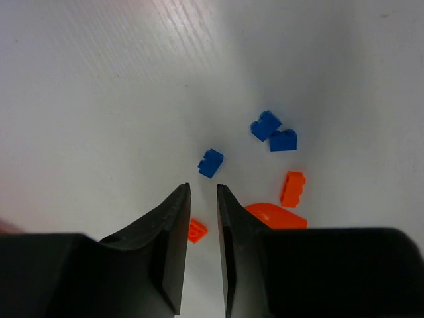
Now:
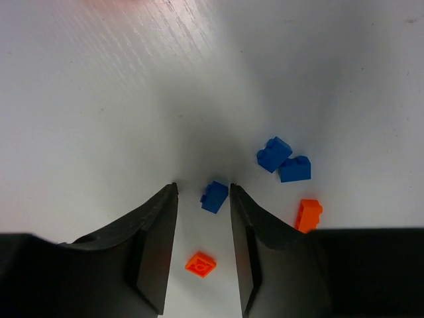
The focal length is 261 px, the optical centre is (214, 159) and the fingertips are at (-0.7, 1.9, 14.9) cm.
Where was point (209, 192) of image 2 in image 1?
[206, 158]
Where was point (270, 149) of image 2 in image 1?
[262, 120]
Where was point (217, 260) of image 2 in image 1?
[208, 227]
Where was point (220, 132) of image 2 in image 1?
[221, 102]
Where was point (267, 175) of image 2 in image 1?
[259, 144]
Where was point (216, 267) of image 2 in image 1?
[207, 234]
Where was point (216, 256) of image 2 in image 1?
[208, 223]
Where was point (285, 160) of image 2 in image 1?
[275, 131]
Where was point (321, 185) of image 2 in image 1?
[305, 156]
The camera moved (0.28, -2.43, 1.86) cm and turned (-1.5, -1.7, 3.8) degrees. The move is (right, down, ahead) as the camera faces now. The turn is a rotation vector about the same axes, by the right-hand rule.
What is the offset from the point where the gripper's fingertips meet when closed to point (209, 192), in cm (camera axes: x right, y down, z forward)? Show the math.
In image 1: (206, 158)
Lens distortion: small
Corrected for the turn = (206, 158) rotated by (1.5, 1.7, -3.8) degrees = (213, 151)
Shift in y = 151 - 192 = -41 px
Pixels from centre = 151 - 159 = -8 px
Depth = (focal length × move down - pixels from centre × move ahead) / shift = (261 × (-2.43) - (-8) × 1.86) / (-41) = (-634.23 - (-14.88)) / (-41) = -619.35 / (-41) = 15.1 cm
Right of the camera = (x - centre x) × depth / focal length = (209 - 214) × 15.1 / 261 = -0.3 cm
Down from the camera = (y - centre y) × depth / focal length = (192 - 159) × 15.1 / 261 = 1.9 cm
From the fingertips = (right, down, depth) - fingertips = (-0.3, 1.9, 15.1) - (-0.7, 1.9, 14.9) = (0.4, 0.0, 0.2) cm
Between the fingers? yes
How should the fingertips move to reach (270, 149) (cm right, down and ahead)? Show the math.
In image 1: (262, 120)
Lens distortion: small
Corrected for the turn = (262, 120) rotated by (1.5, 1.7, -3.8) degrees = (267, 109)
Shift in y = 109 - 149 = -40 px
Pixels from centre = 109 - 159 = -50 px
Depth = (focal length × move down - pixels from centre × move ahead) / shift = (261 × (-2.43) - (-50) × 1.86) / (-40) = (-634.23 - (-93)) / (-40) = -541.23 / (-40) = 13.5 cm
Right of the camera = (x - centre x) × depth / focal length = (270 - 214) × 13.5 / 261 = 2.9 cm
Down from the camera = (y - centre y) × depth / focal length = (149 - 159) × 13.5 / 261 = -0.5 cm
From the fingertips = (right, down, depth) - fingertips = (2.9, -0.5, 13.5) - (-0.7, 1.9, 14.9) = (3.6, -2.4, -1.4) cm
Between the fingers? no
